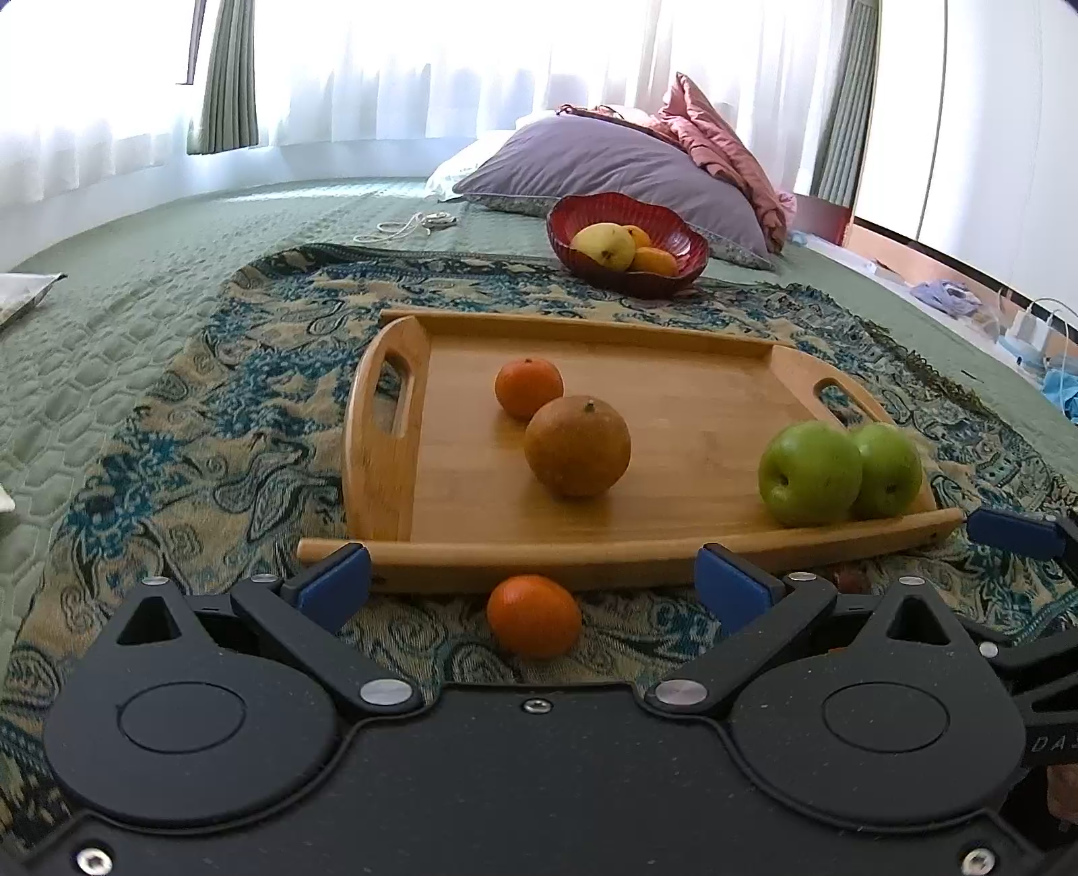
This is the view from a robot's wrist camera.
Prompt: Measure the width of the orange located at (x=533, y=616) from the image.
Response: about 3.4 centimetres

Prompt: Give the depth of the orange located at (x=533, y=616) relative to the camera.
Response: about 16.7 centimetres

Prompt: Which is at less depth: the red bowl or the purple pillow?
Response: the red bowl

